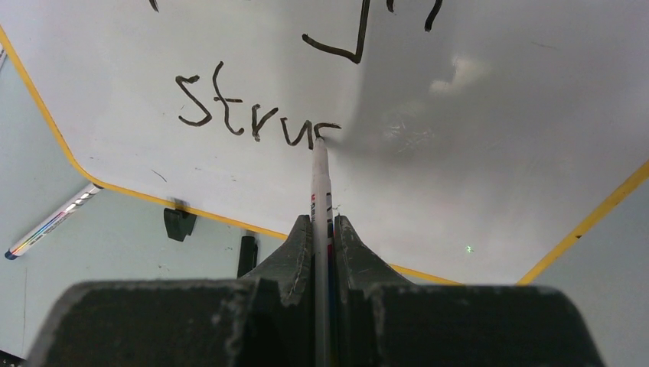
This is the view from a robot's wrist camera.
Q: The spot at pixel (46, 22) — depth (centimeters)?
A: 17.5cm
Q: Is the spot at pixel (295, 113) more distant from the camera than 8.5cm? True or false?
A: true
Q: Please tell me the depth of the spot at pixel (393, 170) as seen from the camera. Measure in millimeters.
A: 184mm
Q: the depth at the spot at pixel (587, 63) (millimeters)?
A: 126mm
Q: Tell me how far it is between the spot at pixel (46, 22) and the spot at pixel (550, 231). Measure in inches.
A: 11.8in
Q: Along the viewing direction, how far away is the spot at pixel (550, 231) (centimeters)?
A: 18.5cm
